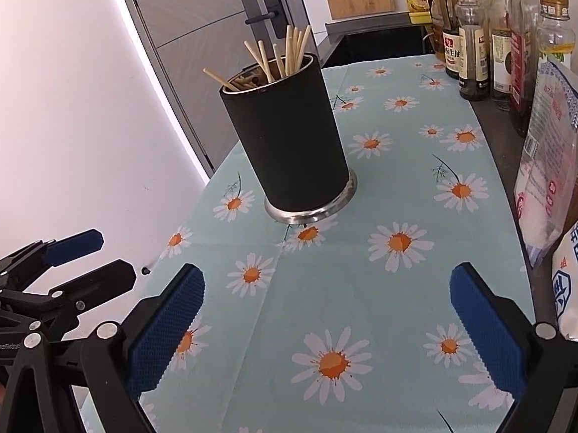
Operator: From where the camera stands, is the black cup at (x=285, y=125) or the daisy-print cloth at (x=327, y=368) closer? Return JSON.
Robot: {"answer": "daisy-print cloth"}
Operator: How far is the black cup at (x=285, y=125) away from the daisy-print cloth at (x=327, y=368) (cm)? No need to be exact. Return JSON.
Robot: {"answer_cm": 22}
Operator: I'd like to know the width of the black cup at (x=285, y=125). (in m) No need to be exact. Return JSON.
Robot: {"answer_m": 0.10}
